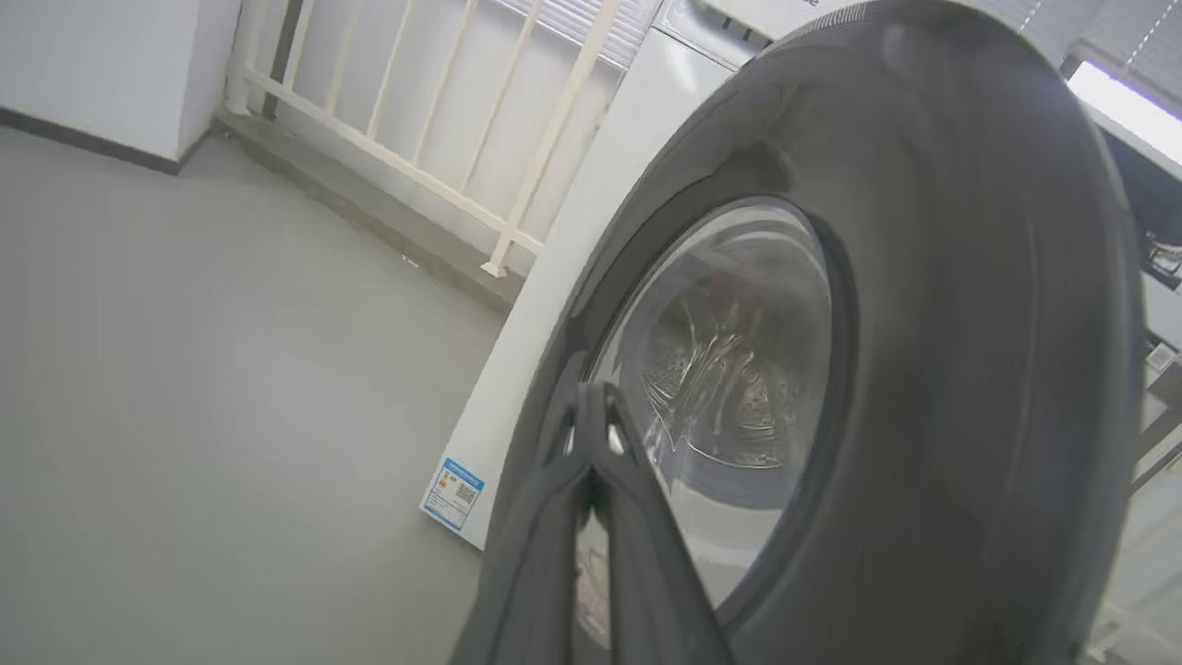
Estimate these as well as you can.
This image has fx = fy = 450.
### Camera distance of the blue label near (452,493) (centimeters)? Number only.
63

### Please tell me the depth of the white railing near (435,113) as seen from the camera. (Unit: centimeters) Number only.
129

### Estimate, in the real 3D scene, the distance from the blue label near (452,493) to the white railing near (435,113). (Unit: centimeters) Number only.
110

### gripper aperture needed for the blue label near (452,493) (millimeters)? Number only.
64

